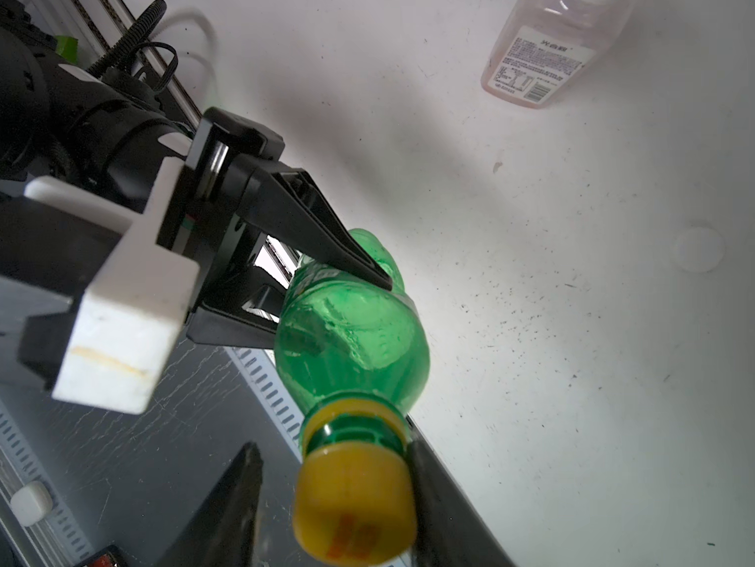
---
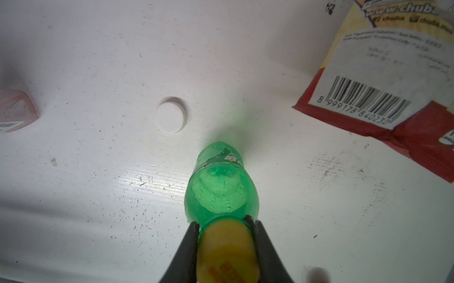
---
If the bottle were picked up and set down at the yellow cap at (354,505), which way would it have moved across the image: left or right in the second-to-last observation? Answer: Left.
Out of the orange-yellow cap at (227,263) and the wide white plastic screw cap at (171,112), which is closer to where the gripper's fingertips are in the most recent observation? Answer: The orange-yellow cap.
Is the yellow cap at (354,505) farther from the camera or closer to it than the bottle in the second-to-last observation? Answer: Closer.
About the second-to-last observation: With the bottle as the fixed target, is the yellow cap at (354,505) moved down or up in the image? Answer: Up.
